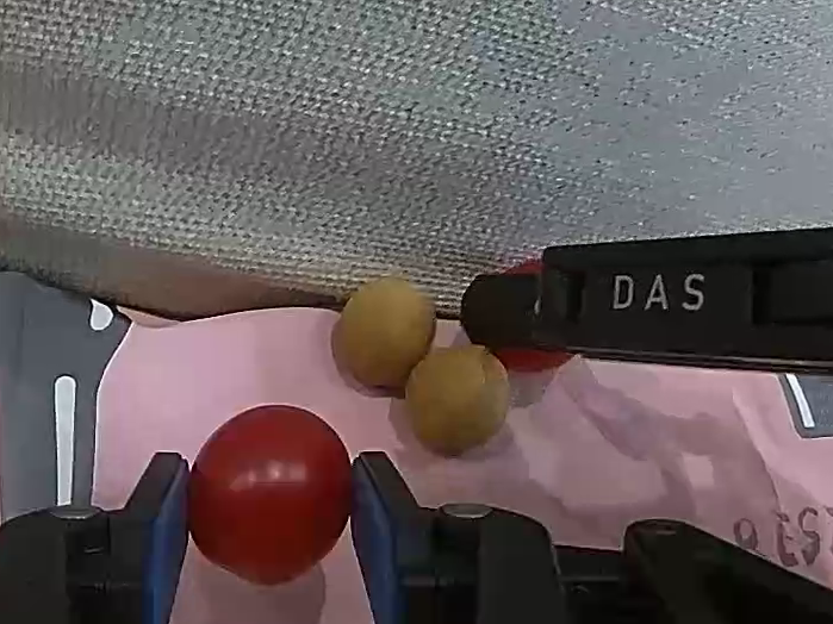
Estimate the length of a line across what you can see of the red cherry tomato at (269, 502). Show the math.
Actual span ≈ 2.9 cm
Endpoints: (269, 405), (269, 585)
Span in the image = 585 - 405 = 180 px
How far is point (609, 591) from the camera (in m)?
0.089
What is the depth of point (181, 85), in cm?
19.9
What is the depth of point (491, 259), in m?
0.242
